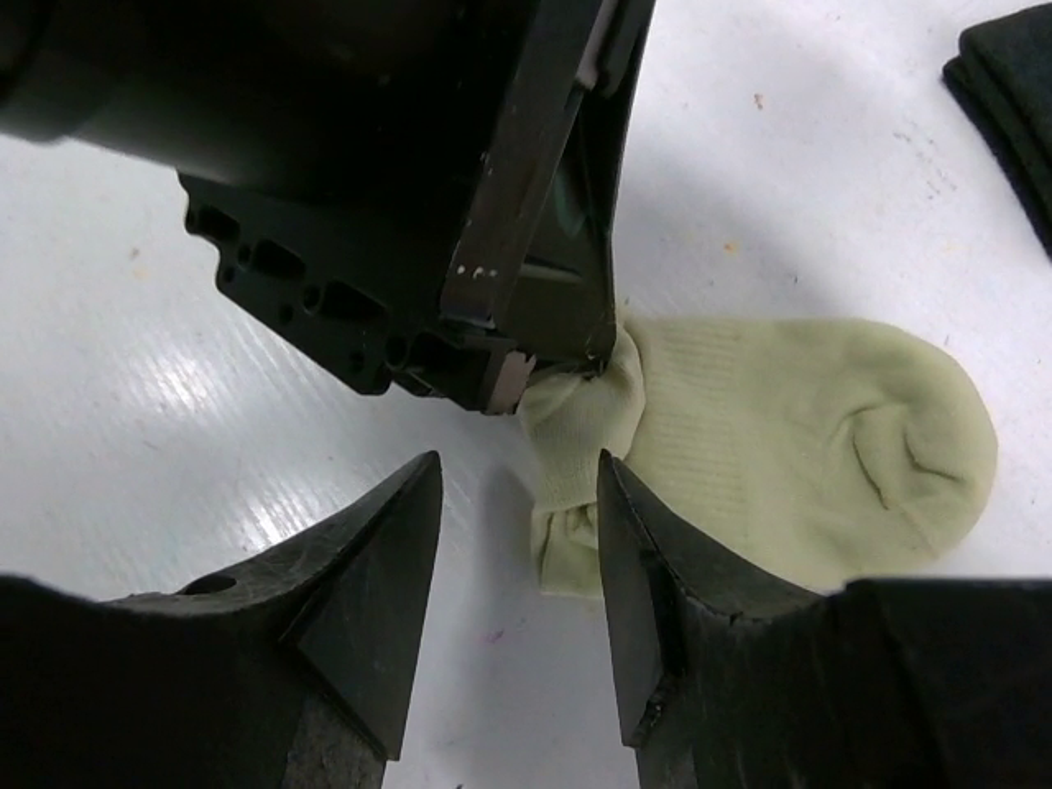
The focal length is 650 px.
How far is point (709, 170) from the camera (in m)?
0.209
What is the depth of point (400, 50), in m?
0.072
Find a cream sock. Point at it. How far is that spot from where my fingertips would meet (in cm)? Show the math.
Where the fingertips would meet: at (516, 471), depth ≈ 14.9 cm
Cream sock: at (827, 447), depth ≈ 17.7 cm
Ahead = object depth - fingertip depth = 17.7 - 14.9 = 2.8 cm
Right of the fingertips ≈ 8.4 cm
Down from the fingertips ≈ -0.3 cm
Distance = √(ahead² + right² + down²) = √(2.8² + 8.4² + (-0.3)²) = 8.9 cm
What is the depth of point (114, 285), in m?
0.197
